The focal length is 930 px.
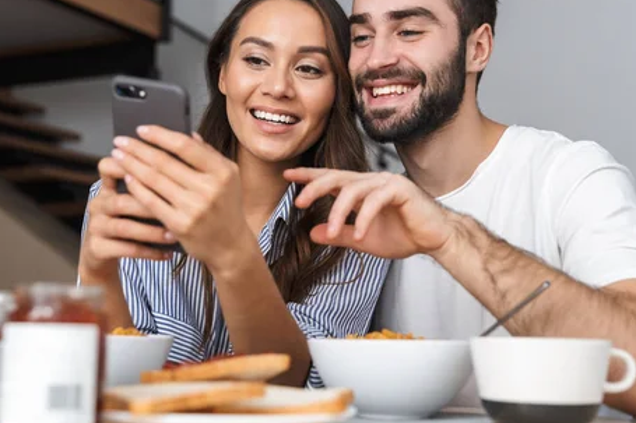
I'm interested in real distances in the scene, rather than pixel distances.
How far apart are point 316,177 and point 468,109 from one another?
77cm

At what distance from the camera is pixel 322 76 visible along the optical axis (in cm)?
177

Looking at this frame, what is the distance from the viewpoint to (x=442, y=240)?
1163 mm

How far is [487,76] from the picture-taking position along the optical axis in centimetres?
504

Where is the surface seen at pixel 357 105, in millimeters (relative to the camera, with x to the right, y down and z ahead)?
(74, -200, 1757)

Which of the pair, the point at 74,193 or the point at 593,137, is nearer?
the point at 593,137

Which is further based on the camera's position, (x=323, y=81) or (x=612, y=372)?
(x=323, y=81)

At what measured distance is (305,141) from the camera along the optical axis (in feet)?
5.86

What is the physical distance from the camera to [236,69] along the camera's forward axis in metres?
1.77

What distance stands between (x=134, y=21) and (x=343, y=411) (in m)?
4.53

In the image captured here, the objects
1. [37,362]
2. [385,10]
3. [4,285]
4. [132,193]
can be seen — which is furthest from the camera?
[4,285]

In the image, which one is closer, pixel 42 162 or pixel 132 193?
pixel 132 193

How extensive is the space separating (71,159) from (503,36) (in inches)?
110

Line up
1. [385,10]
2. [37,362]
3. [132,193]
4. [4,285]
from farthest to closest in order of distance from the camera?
[4,285] → [385,10] → [132,193] → [37,362]

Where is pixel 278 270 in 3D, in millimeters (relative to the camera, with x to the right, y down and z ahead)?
(-72, 107, 1709)

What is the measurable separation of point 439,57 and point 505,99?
11.0ft

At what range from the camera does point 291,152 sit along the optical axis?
1772mm

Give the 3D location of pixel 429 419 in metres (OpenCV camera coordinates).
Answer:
(0.12, 0.23, 1.02)

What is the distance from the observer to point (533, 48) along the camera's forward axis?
16.4ft

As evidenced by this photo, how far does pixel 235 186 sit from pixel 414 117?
2.49ft

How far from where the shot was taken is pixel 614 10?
4785 millimetres

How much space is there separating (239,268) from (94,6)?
12.9ft

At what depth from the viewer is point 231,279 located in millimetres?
1237
